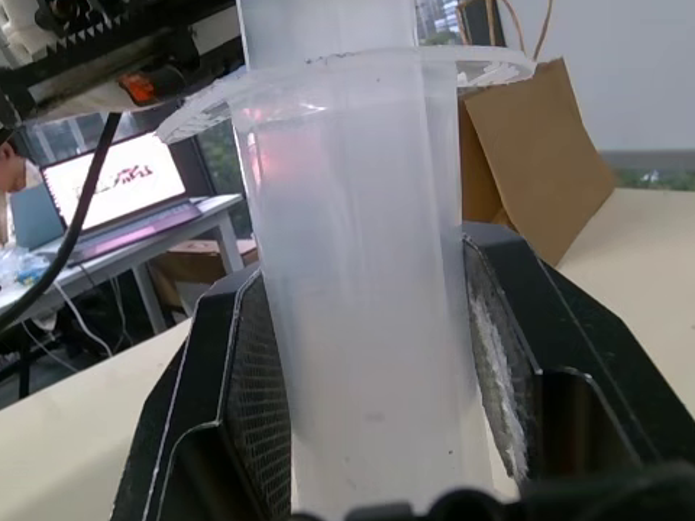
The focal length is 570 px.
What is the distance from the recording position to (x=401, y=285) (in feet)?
0.278

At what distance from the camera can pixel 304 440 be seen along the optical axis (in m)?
0.095

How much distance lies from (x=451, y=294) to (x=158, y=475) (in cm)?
4.9

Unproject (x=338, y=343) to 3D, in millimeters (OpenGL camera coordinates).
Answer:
(-2, -13, -87)

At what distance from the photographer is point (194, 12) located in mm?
120

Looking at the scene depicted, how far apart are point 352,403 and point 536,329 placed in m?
0.034

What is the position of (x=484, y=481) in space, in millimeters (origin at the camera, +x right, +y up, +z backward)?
(23, -37, -99)

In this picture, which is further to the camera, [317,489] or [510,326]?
[317,489]

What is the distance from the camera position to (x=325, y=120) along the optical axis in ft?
0.263

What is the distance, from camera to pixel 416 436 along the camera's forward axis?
0.091 meters

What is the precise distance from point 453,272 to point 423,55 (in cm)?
3.2

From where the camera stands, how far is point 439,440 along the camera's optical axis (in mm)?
92

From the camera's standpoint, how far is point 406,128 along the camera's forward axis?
0.080 metres

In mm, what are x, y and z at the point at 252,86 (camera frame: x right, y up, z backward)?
(-14, 25, -81)

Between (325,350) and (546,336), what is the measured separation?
0.034 meters

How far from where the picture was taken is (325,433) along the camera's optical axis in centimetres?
9.3

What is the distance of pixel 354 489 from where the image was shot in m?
0.094

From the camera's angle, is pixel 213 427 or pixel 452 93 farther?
pixel 452 93

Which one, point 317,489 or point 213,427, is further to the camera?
point 317,489

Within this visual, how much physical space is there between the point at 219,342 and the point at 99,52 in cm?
7.8

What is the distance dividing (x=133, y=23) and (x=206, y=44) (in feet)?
0.053
